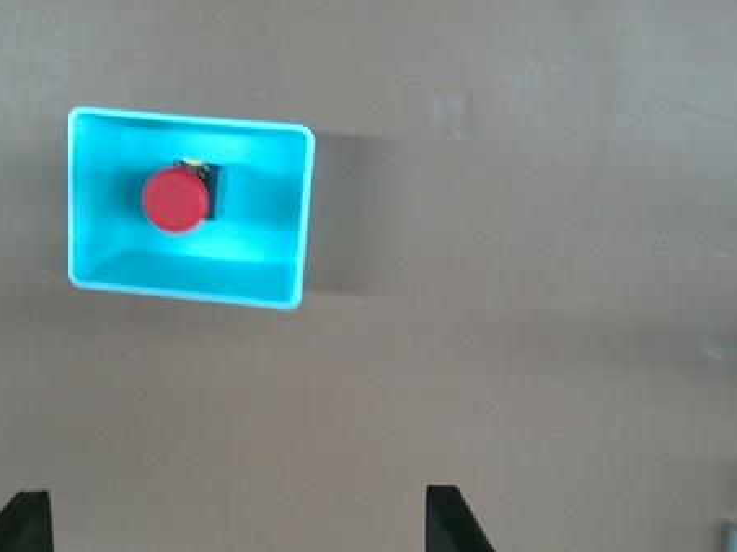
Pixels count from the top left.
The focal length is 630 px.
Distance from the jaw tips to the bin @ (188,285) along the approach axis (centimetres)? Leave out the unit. 23.5
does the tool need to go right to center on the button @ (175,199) no
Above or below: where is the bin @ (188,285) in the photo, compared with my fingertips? above
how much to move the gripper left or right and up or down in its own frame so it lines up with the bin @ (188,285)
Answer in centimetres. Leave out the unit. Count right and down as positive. -4.9, -2.8
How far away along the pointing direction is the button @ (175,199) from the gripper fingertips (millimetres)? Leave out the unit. 204
